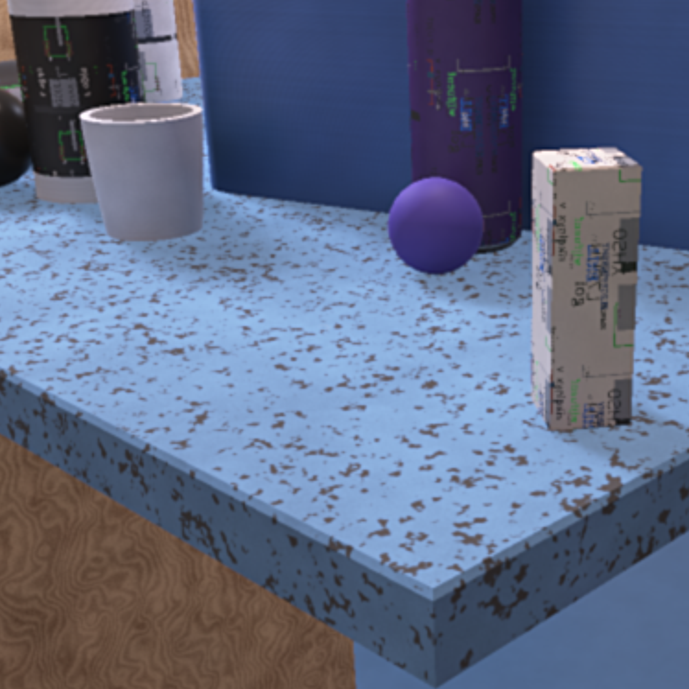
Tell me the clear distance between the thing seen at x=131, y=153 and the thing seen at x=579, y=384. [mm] 271
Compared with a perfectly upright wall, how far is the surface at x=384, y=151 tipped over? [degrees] 0
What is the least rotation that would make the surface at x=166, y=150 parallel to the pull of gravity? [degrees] 4
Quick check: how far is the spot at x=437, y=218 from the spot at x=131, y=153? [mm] 169
